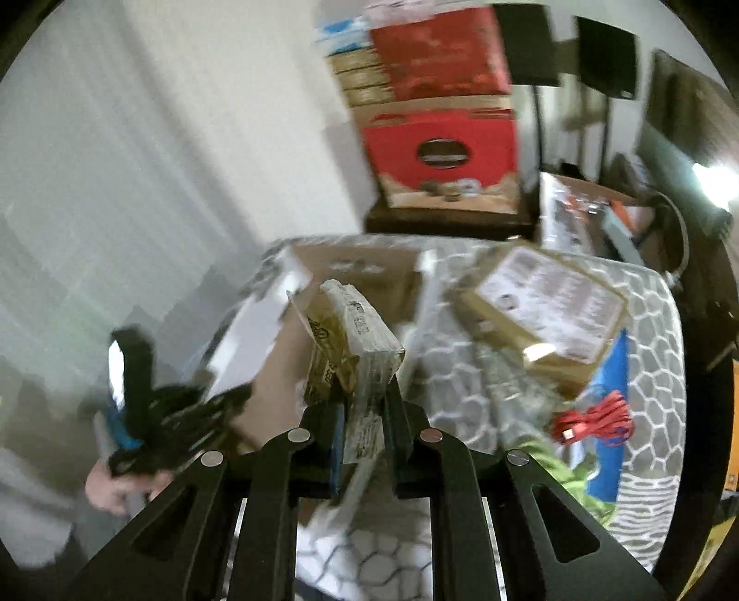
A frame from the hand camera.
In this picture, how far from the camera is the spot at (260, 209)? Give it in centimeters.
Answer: Roughly 44.8 cm.
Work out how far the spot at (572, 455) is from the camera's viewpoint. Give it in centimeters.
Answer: Roughly 16.1 cm.
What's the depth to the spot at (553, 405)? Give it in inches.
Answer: Roughly 7.2 in.
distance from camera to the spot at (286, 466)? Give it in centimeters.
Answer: Roughly 6.3 cm.
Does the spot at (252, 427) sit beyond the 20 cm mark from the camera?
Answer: Yes.
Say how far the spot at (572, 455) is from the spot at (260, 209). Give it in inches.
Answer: Roughly 21.1 in.
